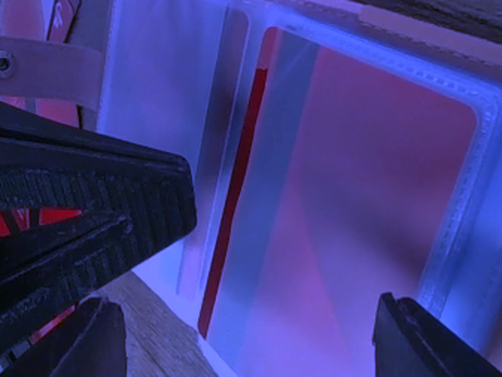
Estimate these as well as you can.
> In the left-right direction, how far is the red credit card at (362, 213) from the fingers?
right by 2 cm
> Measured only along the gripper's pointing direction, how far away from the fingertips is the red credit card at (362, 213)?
2 cm
